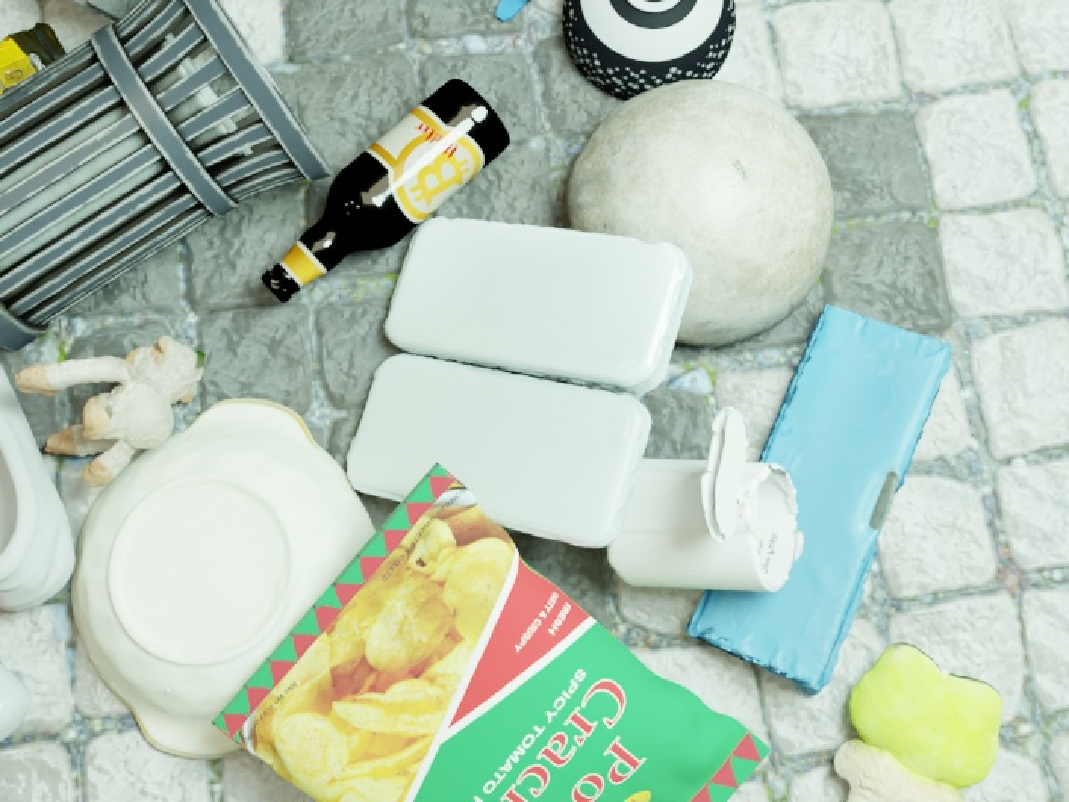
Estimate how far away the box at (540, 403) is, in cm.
84.3
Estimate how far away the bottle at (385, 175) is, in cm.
90.0
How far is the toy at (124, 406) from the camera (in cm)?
85.9
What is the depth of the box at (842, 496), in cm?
85.9
